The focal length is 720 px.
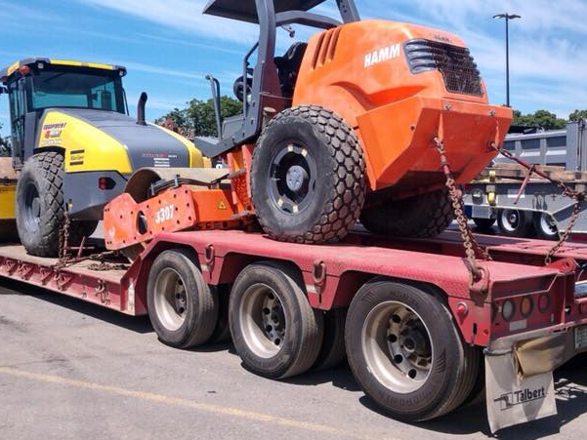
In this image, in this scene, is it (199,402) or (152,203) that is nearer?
(199,402)

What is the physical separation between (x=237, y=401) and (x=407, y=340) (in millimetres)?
1325

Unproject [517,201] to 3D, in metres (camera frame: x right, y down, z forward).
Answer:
(4.00, -0.34, 13.08)

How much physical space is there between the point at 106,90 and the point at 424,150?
20.7ft

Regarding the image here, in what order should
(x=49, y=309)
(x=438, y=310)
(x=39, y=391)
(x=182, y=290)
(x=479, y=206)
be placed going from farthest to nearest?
1. (x=479, y=206)
2. (x=49, y=309)
3. (x=182, y=290)
4. (x=39, y=391)
5. (x=438, y=310)

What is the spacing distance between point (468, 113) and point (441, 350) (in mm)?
2001

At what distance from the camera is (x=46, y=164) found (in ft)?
29.6

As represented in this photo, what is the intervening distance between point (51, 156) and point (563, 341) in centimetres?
680

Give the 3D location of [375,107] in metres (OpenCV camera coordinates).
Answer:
(0.66, -0.90, 5.79)

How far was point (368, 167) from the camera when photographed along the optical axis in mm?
5747

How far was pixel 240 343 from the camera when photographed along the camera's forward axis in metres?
6.05

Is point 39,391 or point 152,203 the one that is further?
point 152,203

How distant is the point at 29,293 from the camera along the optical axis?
998 centimetres

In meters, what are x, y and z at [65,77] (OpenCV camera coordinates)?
(-3.24, -2.03, 10.08)

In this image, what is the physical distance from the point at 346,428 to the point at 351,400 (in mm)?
596

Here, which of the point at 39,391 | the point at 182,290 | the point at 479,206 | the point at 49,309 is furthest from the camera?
the point at 479,206

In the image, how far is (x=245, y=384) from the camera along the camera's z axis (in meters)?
5.68

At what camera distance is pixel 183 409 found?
5066mm

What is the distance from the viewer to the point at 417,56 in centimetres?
550

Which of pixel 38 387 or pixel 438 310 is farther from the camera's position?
pixel 38 387

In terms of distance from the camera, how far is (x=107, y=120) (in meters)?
9.57

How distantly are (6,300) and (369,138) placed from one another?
19.4ft

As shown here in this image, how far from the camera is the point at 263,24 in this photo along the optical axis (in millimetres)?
6592
